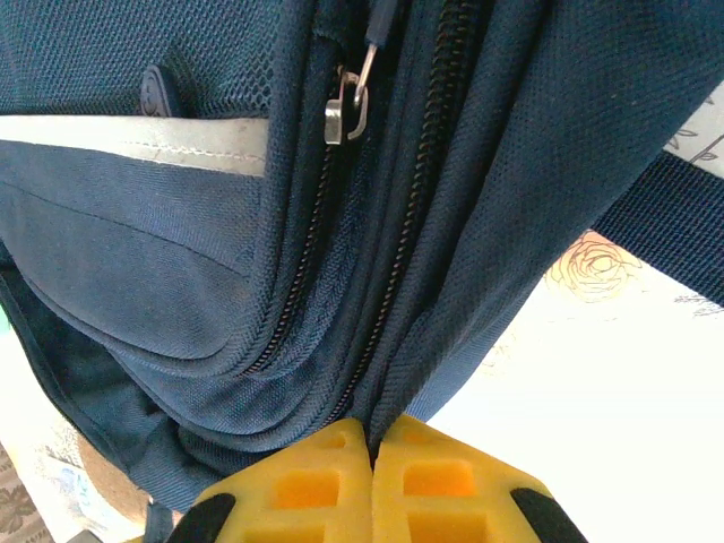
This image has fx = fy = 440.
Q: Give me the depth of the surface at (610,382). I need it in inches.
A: 4.8in
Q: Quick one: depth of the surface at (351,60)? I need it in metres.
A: 0.088m
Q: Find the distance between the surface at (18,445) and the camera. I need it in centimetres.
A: 57.6cm
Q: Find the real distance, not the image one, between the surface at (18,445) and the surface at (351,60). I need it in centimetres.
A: 72.0cm
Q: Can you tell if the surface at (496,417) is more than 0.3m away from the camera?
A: no
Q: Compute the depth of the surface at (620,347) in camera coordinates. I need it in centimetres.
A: 11.8cm
